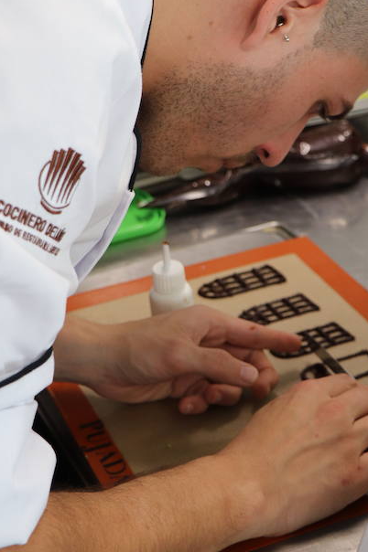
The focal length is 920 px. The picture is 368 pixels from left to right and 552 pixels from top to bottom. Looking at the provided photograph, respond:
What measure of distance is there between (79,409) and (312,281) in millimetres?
345

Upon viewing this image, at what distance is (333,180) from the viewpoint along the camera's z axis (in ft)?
4.51

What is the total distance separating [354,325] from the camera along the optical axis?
3.55 ft

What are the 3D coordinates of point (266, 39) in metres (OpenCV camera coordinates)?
(0.07, -0.21, 0.83)

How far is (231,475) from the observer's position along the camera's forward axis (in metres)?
0.82

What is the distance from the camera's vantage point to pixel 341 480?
2.73 feet

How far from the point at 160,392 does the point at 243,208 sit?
45 centimetres

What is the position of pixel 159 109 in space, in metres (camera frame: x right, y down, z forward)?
(-0.02, -0.16, 0.89)

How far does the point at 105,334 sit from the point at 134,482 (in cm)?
27

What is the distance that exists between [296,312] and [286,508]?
35 centimetres

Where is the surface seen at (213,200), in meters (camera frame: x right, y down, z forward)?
(0.04, -0.11, 1.37)

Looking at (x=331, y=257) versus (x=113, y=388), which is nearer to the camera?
(x=113, y=388)

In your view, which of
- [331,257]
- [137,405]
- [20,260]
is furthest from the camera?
[331,257]

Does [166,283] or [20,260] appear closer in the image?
[20,260]

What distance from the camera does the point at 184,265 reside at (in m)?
1.25

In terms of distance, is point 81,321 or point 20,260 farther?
point 81,321

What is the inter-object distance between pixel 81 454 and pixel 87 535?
0.71 feet

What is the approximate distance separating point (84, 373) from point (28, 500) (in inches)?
13.3

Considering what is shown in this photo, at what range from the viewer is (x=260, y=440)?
33.8 inches

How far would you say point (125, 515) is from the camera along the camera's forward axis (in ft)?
2.51

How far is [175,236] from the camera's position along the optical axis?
1.34 meters

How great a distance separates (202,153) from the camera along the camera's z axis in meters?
0.96

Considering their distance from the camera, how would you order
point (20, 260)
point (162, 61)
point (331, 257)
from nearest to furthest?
point (20, 260) < point (162, 61) < point (331, 257)
